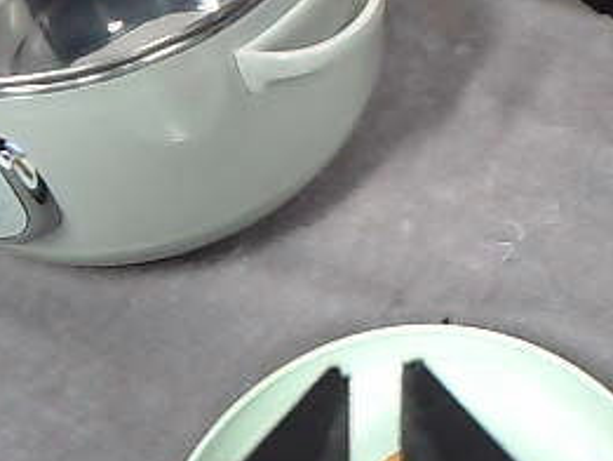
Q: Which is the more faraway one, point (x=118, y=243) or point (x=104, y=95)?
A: Point (x=118, y=243)
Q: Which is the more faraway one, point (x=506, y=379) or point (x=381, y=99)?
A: Point (x=381, y=99)
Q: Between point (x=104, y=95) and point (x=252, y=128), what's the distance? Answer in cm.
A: 6.6cm
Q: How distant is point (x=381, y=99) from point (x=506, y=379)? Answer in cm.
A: 18.2cm
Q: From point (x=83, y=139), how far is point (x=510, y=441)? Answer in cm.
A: 20.5cm
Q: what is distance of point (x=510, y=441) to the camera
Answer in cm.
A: 42.0cm
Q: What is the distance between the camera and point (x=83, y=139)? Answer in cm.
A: 42.4cm
